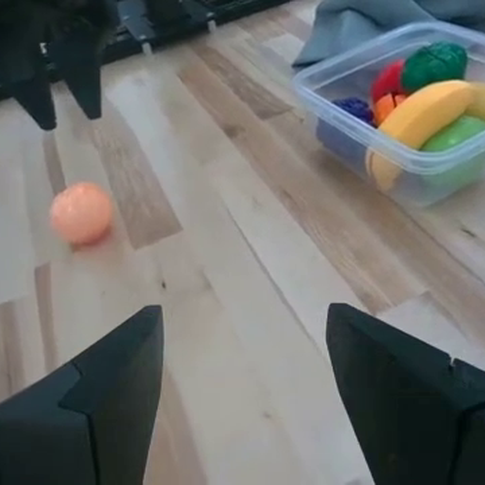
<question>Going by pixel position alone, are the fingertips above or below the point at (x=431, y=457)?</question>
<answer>above</answer>
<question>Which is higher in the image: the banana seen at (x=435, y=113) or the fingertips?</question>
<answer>the banana seen at (x=435, y=113)</answer>
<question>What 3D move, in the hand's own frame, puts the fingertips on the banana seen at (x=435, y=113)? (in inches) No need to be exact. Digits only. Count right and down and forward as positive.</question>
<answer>[+6, -1, +10]</answer>
